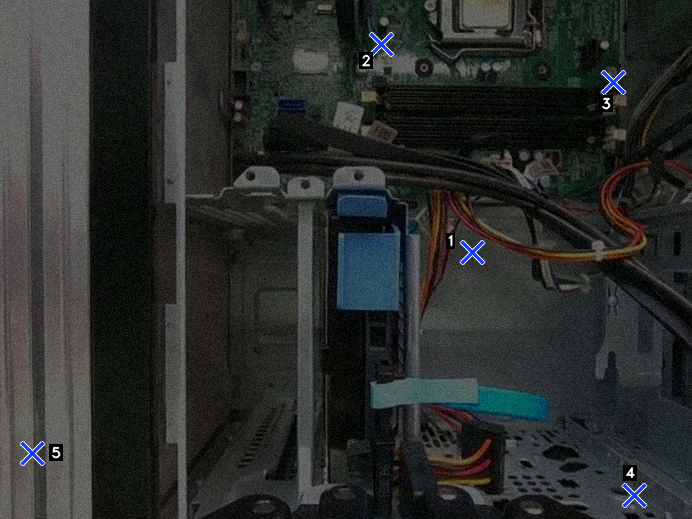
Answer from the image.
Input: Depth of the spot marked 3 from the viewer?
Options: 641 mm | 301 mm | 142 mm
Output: 301 mm
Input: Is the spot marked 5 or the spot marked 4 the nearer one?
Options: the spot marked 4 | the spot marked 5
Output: the spot marked 4
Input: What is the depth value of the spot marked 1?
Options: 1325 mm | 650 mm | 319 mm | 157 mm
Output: 319 mm
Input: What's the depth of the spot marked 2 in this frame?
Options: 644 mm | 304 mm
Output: 304 mm
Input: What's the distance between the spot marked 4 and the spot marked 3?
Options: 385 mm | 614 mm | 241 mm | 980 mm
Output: 241 mm
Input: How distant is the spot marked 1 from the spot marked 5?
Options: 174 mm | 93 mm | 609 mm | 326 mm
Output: 326 mm
